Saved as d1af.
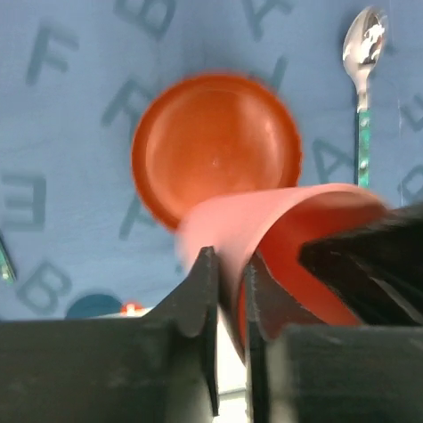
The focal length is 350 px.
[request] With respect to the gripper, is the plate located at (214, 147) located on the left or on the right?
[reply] left
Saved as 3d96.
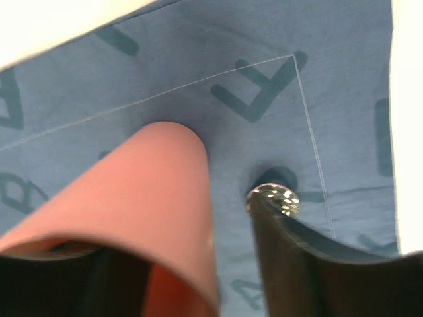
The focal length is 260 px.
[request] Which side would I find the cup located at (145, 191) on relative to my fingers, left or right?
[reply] left
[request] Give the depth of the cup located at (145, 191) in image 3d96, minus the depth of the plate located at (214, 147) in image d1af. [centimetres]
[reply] -26.1
